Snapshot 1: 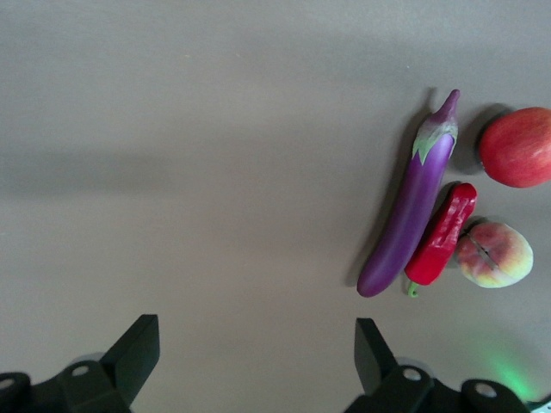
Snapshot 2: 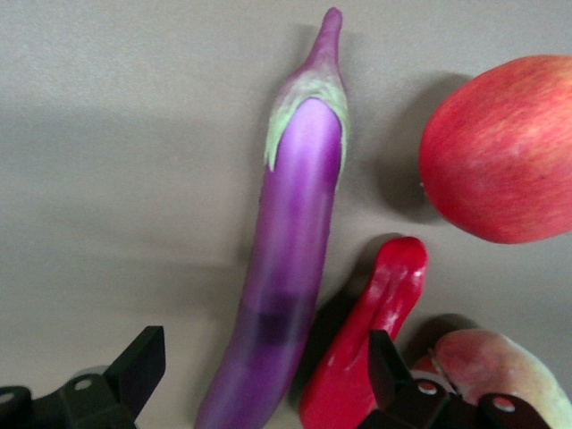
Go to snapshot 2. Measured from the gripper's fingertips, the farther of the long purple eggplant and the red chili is the long purple eggplant.
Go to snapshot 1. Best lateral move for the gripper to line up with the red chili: right.
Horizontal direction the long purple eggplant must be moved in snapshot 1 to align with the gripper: left.
